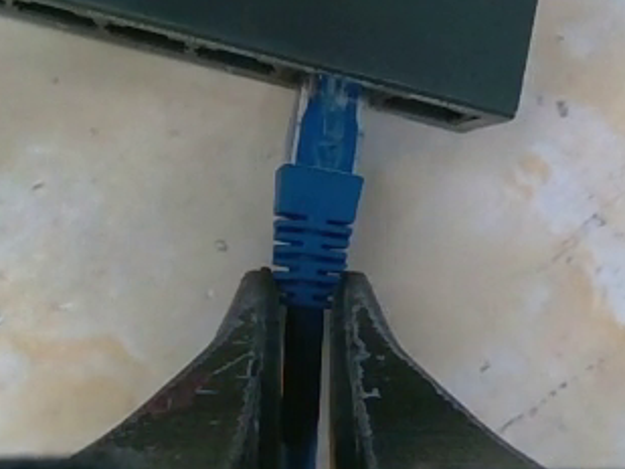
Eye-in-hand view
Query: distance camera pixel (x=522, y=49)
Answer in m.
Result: 0.135 meters from the camera.
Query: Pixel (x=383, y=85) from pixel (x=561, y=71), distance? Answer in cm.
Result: The distance is about 5.0 centimeters.
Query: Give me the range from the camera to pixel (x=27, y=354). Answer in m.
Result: It's 0.148 meters away.
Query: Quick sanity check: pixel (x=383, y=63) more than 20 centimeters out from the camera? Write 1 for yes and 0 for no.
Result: 0
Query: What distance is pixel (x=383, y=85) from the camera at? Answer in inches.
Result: Maybe 5.2 inches.
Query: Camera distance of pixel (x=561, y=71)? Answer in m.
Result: It's roughly 0.165 meters from the lens.
